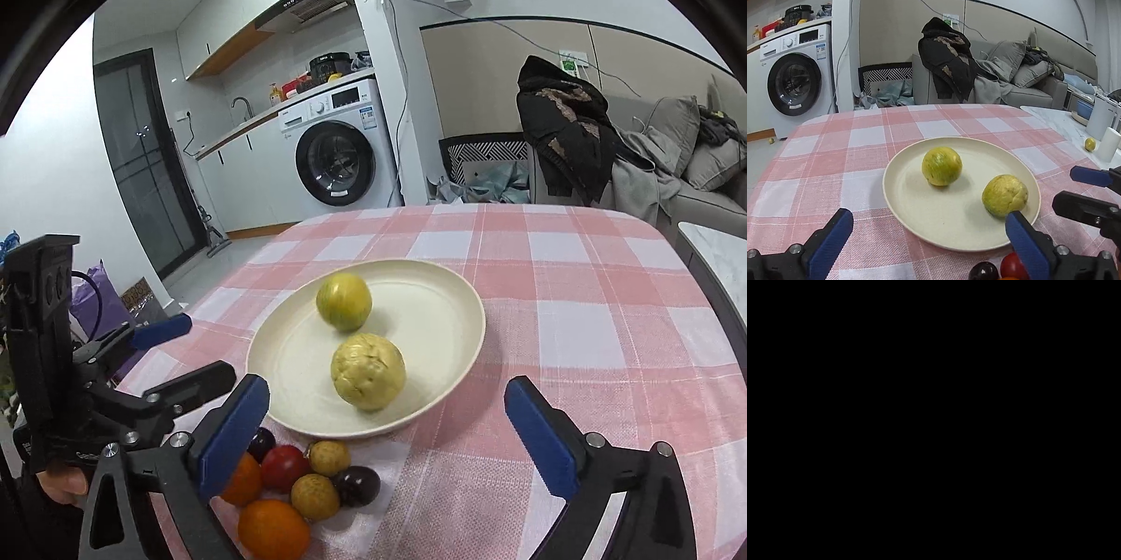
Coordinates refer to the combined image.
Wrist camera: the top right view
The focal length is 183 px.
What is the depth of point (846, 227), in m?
0.099
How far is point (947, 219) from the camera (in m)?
0.193
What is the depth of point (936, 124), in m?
0.397
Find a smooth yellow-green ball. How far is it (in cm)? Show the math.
Pixel: (941, 166)
Edge pixels: (925, 178), (958, 154)
Size in pixels = sqrt((958 - 925)^2 + (178 - 154)^2) = 41 px
Actual size ≈ 4.9 cm
Depth = focal length * actual size / size in pixels = 183 * 4.9 / 41 = 21.9 cm
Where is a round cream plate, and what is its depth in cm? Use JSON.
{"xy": [948, 232], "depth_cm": 17.8}
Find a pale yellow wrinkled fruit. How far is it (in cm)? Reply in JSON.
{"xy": [1004, 195], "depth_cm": 17.6}
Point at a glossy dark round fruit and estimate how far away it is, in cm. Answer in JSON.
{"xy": [983, 273], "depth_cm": 12.2}
